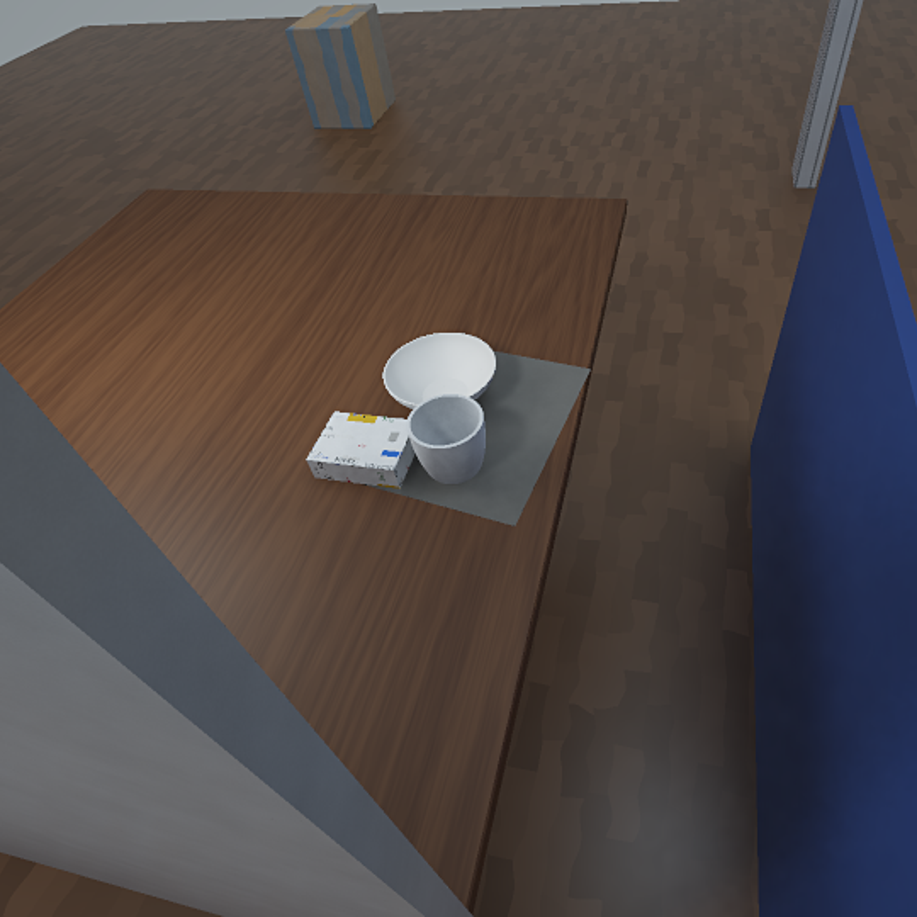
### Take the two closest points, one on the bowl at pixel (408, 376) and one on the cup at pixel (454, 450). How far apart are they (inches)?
0.4

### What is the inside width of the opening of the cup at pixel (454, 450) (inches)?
3.2

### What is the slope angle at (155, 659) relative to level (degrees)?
90

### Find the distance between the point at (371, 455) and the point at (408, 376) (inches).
6.4

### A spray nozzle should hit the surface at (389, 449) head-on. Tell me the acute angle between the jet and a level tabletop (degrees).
90

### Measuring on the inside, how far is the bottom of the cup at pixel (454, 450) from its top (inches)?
2.8

